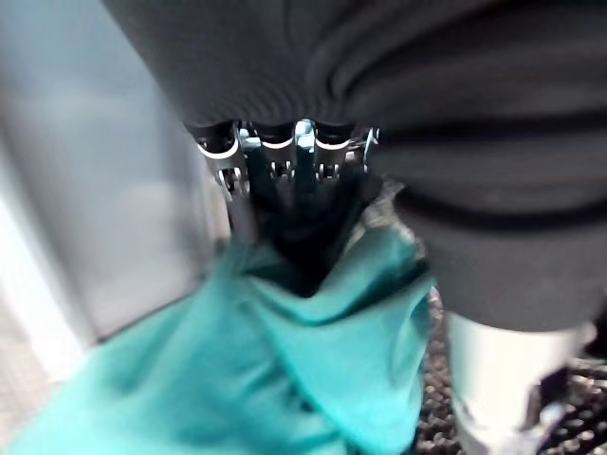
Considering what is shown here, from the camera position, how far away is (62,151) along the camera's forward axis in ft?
0.37

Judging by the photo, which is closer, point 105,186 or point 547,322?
point 547,322

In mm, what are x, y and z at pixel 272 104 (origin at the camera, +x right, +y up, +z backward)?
(-10, 38, -79)

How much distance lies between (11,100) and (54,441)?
112 millimetres

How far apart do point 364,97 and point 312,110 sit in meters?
0.02

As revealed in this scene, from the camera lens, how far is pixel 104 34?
0.346ft

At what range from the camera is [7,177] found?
106 millimetres

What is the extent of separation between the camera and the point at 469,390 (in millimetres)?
67

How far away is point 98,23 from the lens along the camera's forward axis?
0.338ft

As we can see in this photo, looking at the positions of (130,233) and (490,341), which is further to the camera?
(130,233)

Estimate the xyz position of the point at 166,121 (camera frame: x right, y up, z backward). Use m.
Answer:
(-0.059, 0.050, -0.121)

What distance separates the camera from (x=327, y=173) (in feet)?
0.43

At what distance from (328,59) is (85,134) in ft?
0.34

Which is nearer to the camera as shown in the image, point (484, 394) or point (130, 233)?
point (484, 394)

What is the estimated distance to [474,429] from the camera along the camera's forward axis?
0.238 ft

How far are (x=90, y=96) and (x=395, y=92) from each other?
4.53 inches

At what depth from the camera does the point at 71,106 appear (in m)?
0.11
